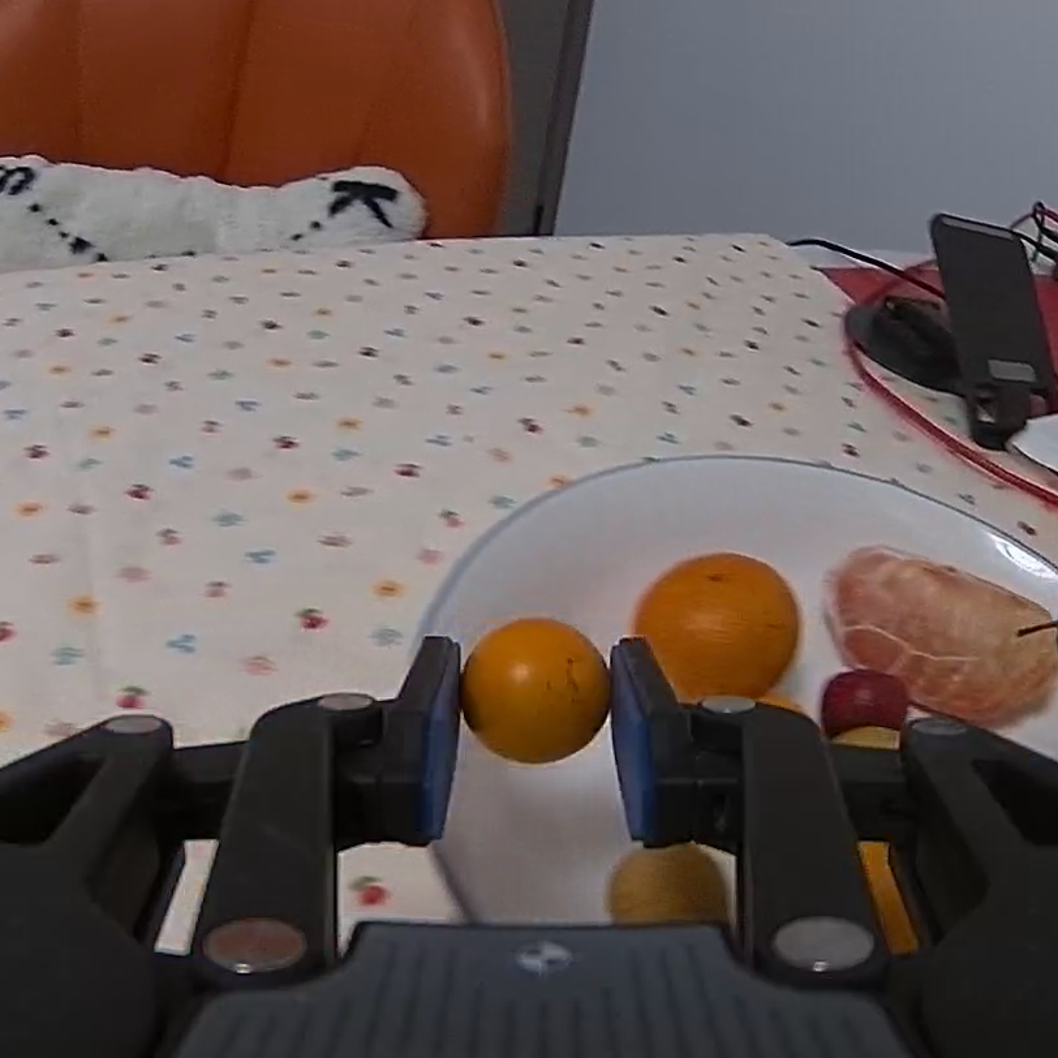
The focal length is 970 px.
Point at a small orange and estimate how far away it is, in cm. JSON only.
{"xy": [532, 675], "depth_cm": 13.9}
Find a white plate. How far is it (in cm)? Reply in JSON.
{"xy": [532, 846], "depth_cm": 19.0}
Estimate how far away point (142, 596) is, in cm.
24.9
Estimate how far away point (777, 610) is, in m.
0.227
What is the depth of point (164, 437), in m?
0.312
